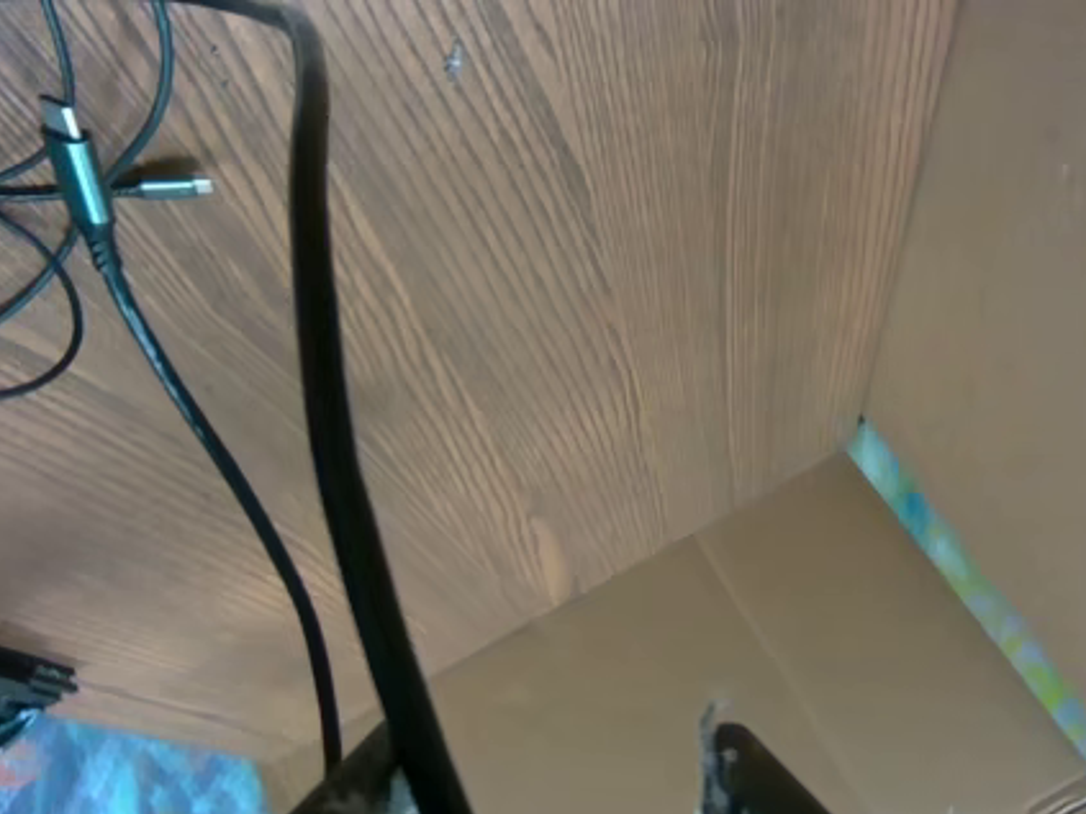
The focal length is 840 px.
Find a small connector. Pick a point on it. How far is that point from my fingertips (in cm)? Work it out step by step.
Where the fingertips would meet: pixel (564, 759), depth ≈ 9.5 cm
Small connector: pixel (70, 150), depth ≈ 33.2 cm
Ahead = object depth − fingertip depth = 33.2 − 9.5 = 23.7 cm
Right of the fingertips ≈ -20.1 cm
Down from the fingertips ≈ -16.0 cm
Total distance = √(ahead² + right² + down²) = √(23.7² + (-20.1)² + (-16.0)²) = 35.0 cm
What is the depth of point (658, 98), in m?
0.453
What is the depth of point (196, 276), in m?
0.411
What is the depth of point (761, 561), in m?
0.985
